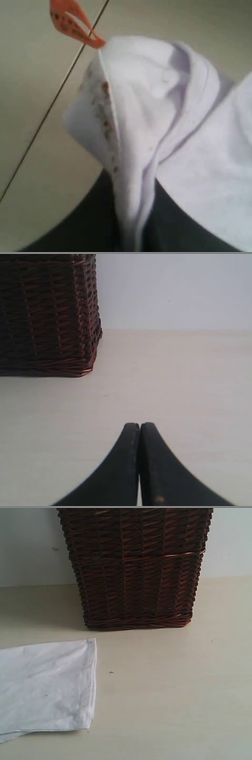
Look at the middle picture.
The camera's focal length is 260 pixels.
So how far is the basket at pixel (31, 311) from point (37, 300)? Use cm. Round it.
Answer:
2 centimeters
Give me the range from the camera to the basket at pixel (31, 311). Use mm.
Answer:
446 millimeters
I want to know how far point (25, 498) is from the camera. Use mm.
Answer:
300 millimeters
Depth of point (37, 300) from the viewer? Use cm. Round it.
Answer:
43 centimeters
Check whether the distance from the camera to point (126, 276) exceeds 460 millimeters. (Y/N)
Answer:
Y
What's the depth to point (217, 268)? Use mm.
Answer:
598 millimeters
